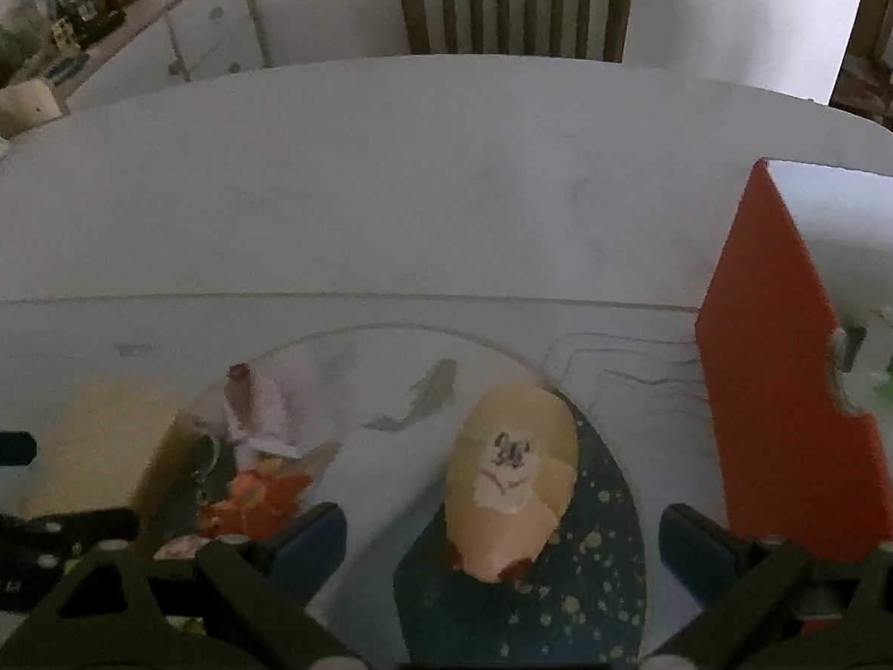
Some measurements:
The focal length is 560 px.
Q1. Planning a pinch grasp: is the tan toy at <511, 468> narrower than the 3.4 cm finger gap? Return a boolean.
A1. false

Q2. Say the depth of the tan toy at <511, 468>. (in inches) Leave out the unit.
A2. 7.5

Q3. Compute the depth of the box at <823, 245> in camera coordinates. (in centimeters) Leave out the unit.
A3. 22.6

